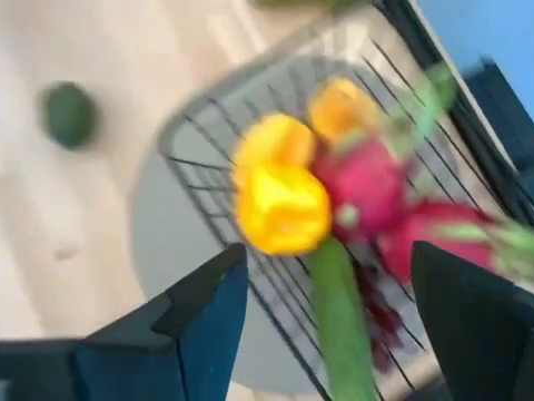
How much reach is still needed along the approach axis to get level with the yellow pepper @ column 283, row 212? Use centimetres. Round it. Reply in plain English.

Looking down the gripper's axis, the fingertips are behind the yellow pepper @ column 283, row 212 by 17cm.

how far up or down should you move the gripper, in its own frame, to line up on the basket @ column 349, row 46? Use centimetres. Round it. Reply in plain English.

For the arm to point straight at the basket @ column 349, row 46, its up/down shift in the gripper frame is 7cm up.

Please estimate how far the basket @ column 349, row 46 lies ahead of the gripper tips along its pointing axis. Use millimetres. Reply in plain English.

Depth-wise, along the approach, the basket @ column 349, row 46 lies in front of the fingers by 361mm.

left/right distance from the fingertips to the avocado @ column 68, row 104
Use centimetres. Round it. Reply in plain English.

The left/right gap between the gripper fingers and the avocado @ column 68, row 104 measures 26cm to the left.

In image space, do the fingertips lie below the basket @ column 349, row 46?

Yes.

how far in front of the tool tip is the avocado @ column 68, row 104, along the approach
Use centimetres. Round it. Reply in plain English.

Along the gripper's pointing direction, the avocado @ column 68, row 104 lies ahead of the fingertips by 31cm.

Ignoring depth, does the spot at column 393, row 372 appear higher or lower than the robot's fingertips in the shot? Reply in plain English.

The spot at column 393, row 372 is lower in the shot.

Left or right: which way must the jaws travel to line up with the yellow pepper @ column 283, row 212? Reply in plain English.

Measured against the claw, the yellow pepper @ column 283, row 212 lies left.

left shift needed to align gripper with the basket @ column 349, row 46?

No

